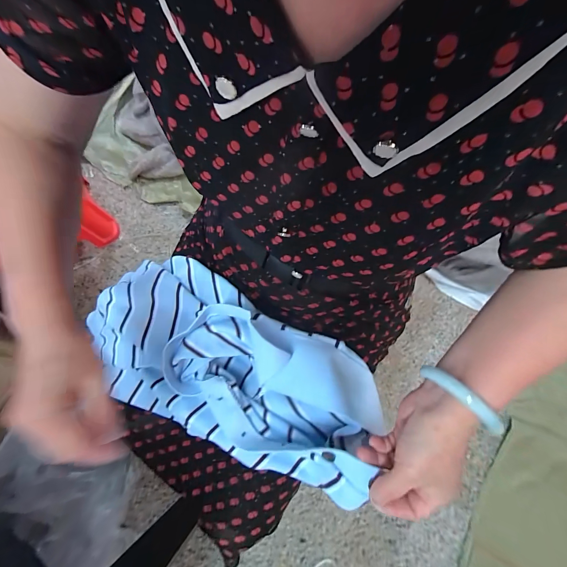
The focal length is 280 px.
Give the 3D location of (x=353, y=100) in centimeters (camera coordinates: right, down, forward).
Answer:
(3.3, -8.6, 13.3)

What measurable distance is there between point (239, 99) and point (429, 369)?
25.1 cm

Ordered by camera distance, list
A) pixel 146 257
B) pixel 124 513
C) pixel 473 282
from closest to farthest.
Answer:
pixel 124 513 < pixel 473 282 < pixel 146 257

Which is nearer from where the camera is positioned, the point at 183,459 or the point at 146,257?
the point at 183,459

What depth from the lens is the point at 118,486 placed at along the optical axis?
828 millimetres

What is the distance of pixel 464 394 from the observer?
220 mm

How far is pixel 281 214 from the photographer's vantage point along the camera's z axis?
219 millimetres

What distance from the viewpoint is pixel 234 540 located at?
343mm

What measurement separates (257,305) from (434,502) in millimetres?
265

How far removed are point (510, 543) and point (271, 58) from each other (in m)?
1.21

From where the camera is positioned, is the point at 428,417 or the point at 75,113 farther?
the point at 75,113

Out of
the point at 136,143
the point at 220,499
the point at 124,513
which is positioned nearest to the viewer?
the point at 220,499

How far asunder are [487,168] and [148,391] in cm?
45.8

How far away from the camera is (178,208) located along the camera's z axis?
3.871 feet

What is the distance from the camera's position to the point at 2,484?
680 mm

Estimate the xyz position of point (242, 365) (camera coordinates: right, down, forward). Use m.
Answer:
(-0.055, 0.112, 0.385)

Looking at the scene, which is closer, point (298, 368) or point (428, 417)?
point (428, 417)

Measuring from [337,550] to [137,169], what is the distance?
1557mm

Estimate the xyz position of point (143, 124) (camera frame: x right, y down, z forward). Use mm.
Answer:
(-614, -696, 1238)

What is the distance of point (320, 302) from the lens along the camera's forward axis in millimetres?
326

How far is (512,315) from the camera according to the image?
0.23 meters

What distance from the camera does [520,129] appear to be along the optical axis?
126 mm

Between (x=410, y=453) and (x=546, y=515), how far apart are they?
99.4 cm
